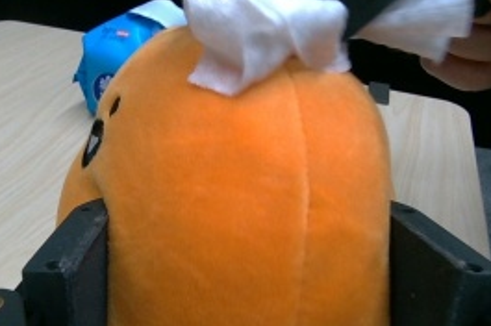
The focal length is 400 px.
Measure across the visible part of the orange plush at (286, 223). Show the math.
True span ≈ 5.7 cm
Opposite edges: (110, 223), (388, 223)
Span in the image = 388 - 110 = 278 px
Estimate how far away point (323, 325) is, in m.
0.074
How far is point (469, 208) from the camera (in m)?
0.273
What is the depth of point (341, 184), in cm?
7.5
